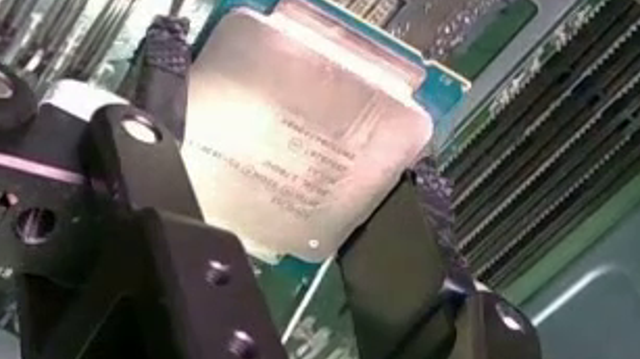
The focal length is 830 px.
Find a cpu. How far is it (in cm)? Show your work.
Location: (326, 155)
Opposite edges: (191, 67), (390, 185)
Size in the image = sqrt((390 - 191)^2 + (185 - 67)^2) = 231 px
Physical size: about 4.2 cm
Distance from the camera = focal length * physical size / size in the image = 830 * 4.2 / 231 = 15.1 cm
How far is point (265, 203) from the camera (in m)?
0.152
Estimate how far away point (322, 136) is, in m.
0.144
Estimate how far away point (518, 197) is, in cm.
21.3
